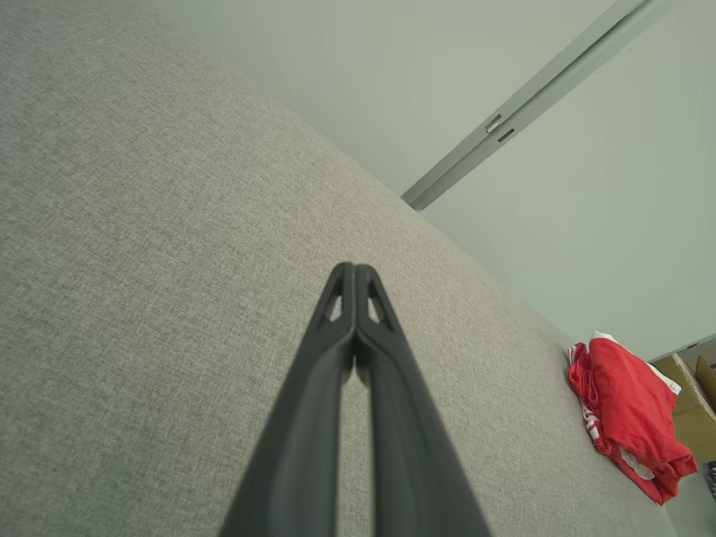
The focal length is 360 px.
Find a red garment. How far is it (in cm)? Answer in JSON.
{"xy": [620, 386], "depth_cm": 41.0}
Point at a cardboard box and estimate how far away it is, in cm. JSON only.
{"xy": [712, 427], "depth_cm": 92.5}
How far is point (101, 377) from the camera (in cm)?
14.4
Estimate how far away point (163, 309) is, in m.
0.174
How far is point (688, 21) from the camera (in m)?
0.517
